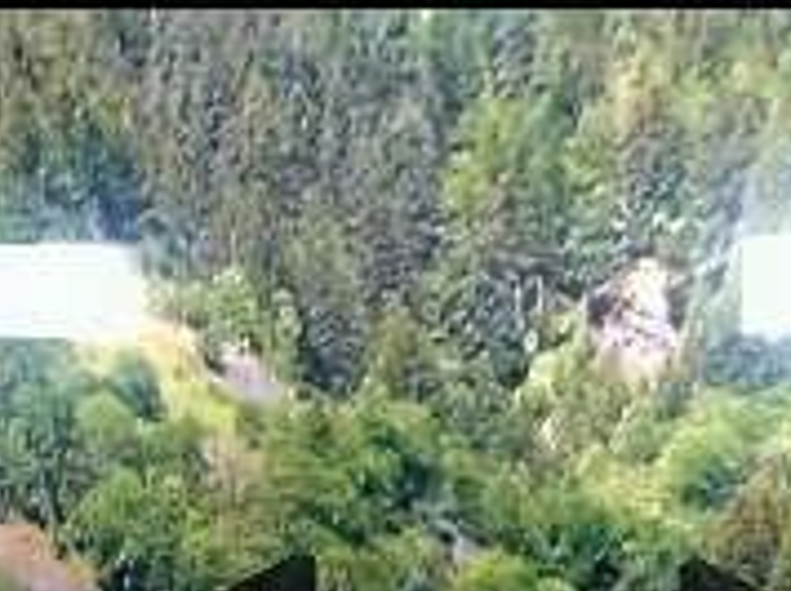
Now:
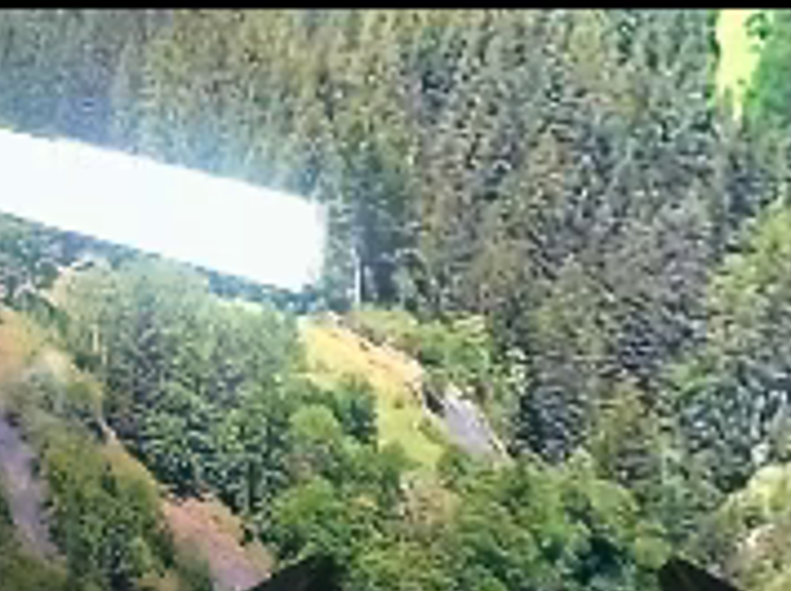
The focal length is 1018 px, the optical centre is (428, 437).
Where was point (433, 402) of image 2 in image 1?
[213, 364]
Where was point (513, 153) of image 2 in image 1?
[225, 96]
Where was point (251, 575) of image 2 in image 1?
[76, 589]
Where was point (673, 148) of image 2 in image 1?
[376, 59]
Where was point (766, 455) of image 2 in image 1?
[537, 343]
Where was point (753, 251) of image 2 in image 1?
[475, 144]
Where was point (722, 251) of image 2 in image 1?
[447, 151]
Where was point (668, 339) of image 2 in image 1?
[419, 251]
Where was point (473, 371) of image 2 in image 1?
[243, 323]
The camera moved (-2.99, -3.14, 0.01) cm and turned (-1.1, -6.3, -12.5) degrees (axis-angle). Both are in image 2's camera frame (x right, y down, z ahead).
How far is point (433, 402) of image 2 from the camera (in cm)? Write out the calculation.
Same point in image 1: (213, 364)
Lens distortion: small
Without the rotation = (213, 364) rotated by (1.1, 6.3, 12.5) degrees = (349, 314)
Disparity in y = 314 - 402 = -88 px
Pixels from centre = 314 - 437 = -123 px
Depth = (focal length * move down - pixels from centre * move ahead) / disparity = (1018 * (-3.14) - (-123) * 0.01) / (-88) = (-3196.52 - (-1.23)) / (-88) = -3195.29 / (-88) = 36.3 cm
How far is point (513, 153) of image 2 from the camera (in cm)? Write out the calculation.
Same point in image 1: (225, 96)
Lens distortion: small
Without the rotation = (225, 96) rotated by (1.1, 6.3, 12.5) degrees = (417, 55)
Disparity in y = 55 - 153 = -98 px
Pixels from centre = 55 - 437 = -382 px
Depth = (focal length * move down - pixels from centre * move ahead) / disparity = (1018 * (-3.14) - (-382) * 0.01) / (-98) = (-3196.52 - (-3.82)) / (-98) = -3192.7 / (-98) = 32.6 cm
